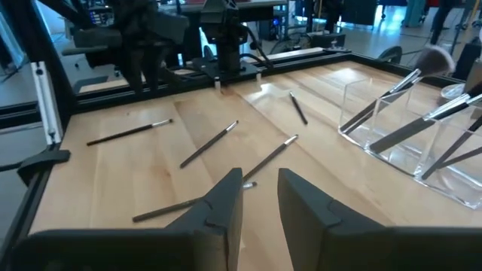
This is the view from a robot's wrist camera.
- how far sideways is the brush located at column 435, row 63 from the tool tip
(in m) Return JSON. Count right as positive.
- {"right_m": 0.226}
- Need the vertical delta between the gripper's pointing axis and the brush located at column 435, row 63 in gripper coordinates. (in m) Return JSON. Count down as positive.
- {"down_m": -0.036}
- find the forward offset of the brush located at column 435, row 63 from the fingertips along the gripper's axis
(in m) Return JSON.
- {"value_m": 0.209}
